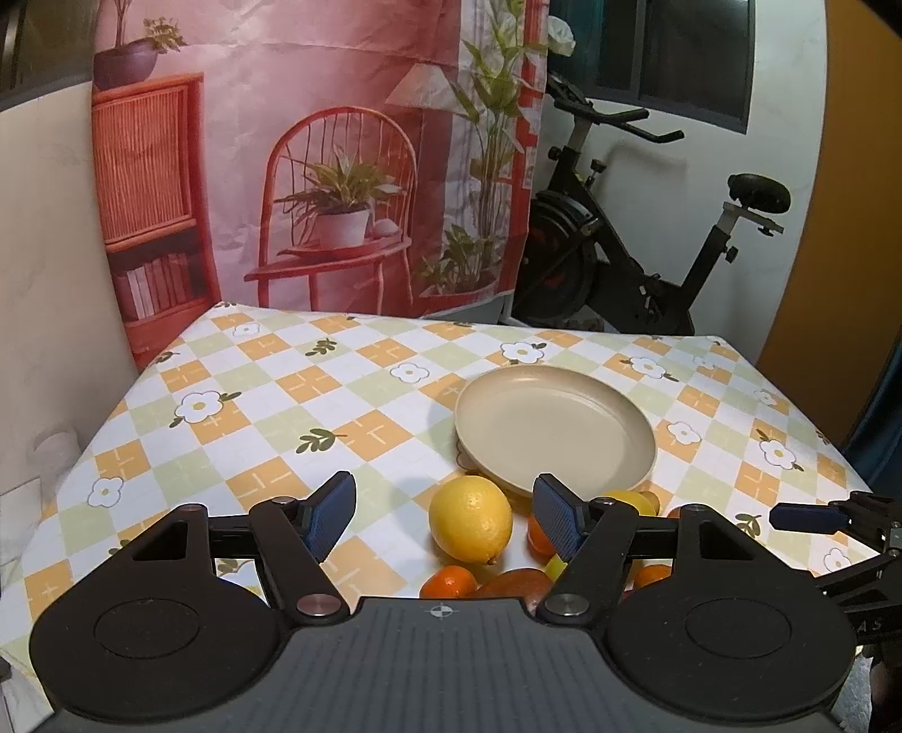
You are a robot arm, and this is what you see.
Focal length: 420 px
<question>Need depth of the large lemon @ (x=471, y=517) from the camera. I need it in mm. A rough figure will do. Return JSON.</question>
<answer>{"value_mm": 260}</answer>
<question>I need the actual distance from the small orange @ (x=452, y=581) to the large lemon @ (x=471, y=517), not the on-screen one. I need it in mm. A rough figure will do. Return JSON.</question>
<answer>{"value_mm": 44}</answer>
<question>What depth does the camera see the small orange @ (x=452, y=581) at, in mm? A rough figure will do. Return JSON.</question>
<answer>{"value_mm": 233}</answer>
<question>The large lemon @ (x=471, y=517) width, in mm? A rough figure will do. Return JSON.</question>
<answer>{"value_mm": 55}</answer>
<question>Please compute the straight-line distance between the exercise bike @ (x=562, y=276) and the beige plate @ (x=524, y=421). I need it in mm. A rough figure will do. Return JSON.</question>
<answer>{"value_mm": 1178}</answer>
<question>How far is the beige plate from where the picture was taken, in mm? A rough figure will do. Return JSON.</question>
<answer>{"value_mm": 412}</answer>
